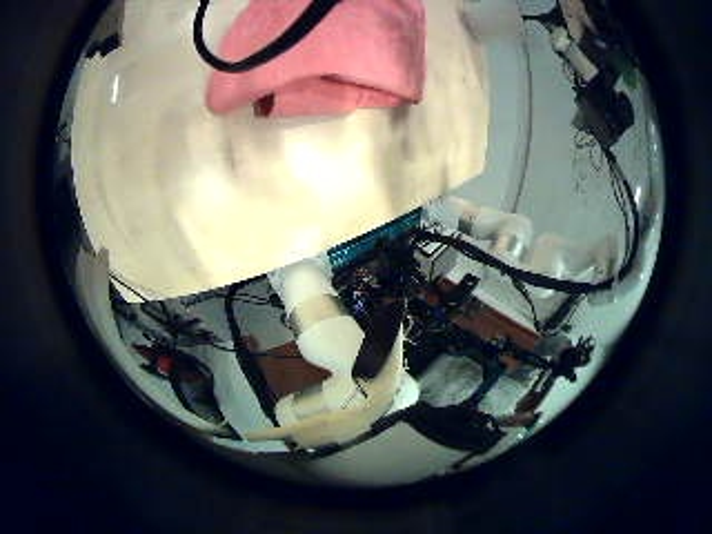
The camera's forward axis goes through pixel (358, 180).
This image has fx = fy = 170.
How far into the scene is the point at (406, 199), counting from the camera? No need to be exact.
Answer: 0.38 metres
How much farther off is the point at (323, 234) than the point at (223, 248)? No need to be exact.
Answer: 0.09 metres
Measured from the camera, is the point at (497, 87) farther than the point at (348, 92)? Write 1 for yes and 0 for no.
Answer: 1
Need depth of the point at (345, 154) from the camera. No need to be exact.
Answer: 0.27 metres
